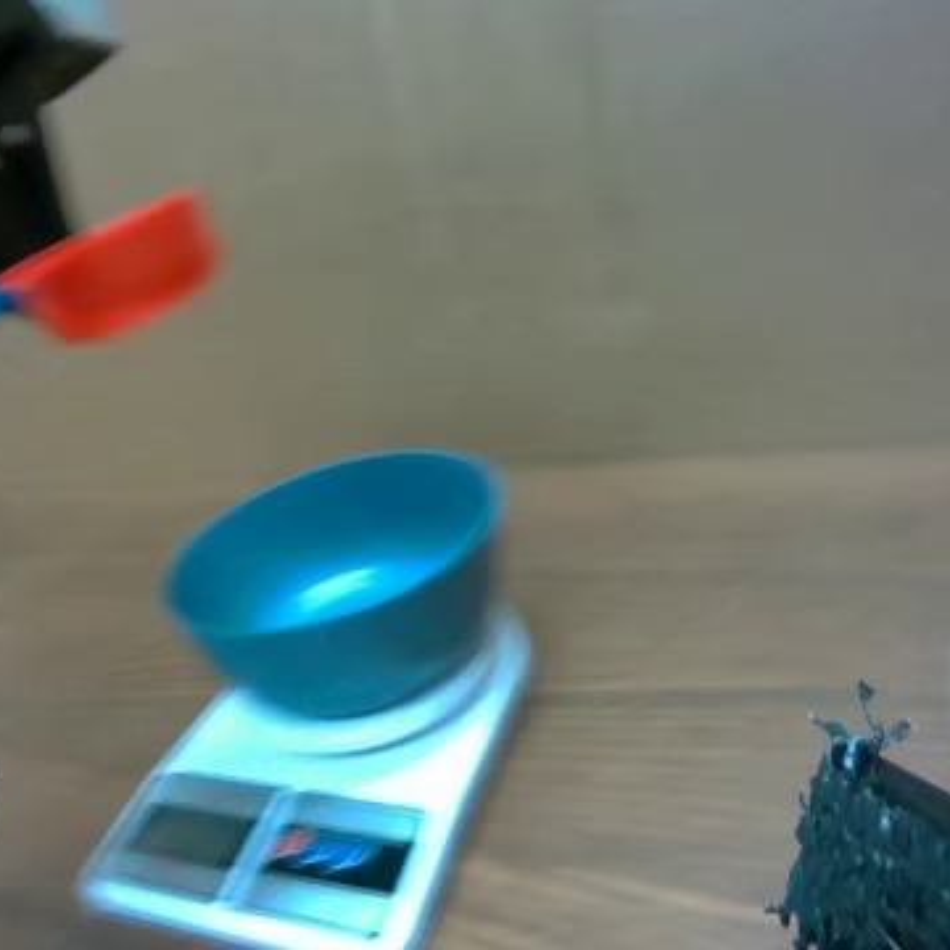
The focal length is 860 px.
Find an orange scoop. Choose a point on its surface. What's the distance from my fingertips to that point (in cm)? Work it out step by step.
Where the fingertips would meet: at (394, 785), depth ~ 9.5 cm
Orange scoop: at (120, 273), depth ~ 25.2 cm
Forward = object depth - fingertip depth = 25.2 - 9.5 = 15.7 cm
Right of the fingertips ~ -8.1 cm
Down from the fingertips ~ -9.3 cm
Distance = sqrt(forward**2 + right**2 + down**2) = sqrt(15.7**2 + (-8.1)**2 + (-9.3)**2) = 20.0 cm
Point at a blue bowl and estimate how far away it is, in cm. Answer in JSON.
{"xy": [331, 581], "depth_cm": 48.0}
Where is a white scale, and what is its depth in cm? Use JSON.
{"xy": [278, 845], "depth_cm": 34.7}
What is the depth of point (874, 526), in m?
0.479
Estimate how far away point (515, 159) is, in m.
0.590
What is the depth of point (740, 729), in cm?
36.6
